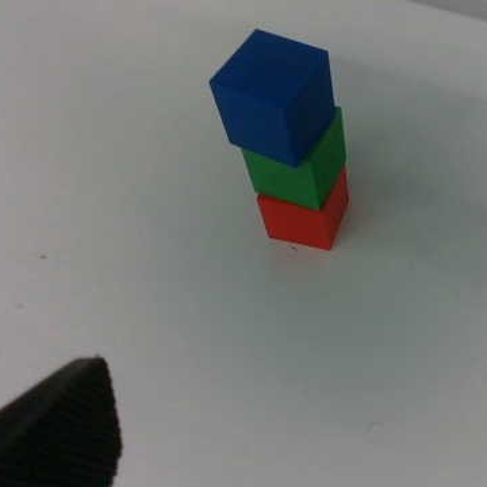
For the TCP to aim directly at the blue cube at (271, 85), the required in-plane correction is 39 millimeters left and 38 millimeters up.
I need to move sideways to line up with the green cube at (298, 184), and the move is 27 millimeters left.
